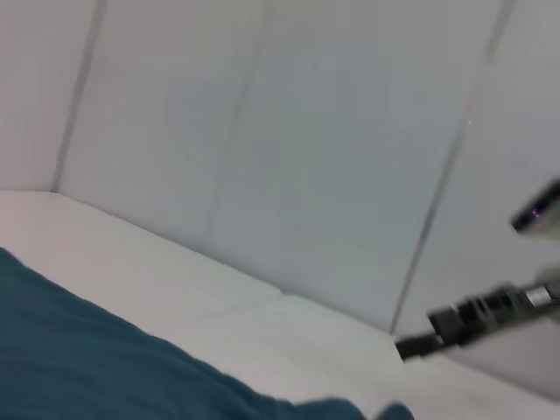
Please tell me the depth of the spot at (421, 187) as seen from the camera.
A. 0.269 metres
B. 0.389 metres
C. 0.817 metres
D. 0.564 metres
C
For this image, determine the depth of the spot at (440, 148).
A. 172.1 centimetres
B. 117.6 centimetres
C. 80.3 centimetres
C
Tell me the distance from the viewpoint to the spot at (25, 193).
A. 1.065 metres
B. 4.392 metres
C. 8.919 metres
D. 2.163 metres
A
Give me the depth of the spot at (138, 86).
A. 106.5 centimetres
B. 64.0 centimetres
A
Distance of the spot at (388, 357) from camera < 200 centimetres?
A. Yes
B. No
A
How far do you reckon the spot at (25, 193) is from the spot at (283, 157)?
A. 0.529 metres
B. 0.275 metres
A
